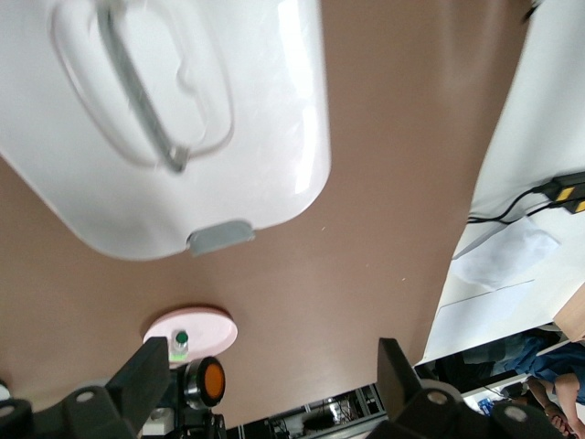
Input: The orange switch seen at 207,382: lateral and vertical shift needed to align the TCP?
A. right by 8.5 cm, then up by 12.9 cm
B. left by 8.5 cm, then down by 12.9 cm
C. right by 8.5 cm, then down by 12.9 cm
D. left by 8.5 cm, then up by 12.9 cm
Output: B. left by 8.5 cm, then down by 12.9 cm
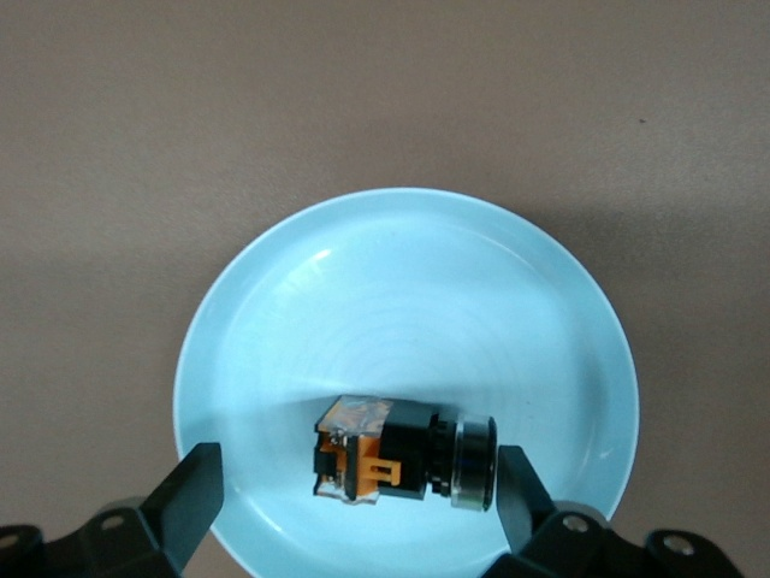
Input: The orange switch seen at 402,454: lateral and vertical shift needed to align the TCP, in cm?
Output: Right by 1.5 cm, then up by 0.4 cm
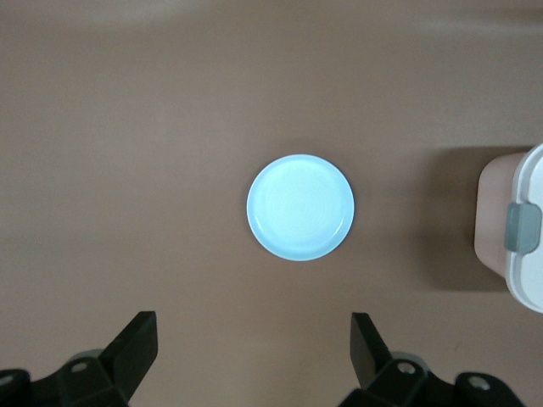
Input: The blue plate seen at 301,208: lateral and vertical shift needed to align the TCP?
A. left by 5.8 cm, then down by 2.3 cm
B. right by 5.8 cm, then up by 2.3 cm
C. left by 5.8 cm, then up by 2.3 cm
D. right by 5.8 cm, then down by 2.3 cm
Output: B. right by 5.8 cm, then up by 2.3 cm
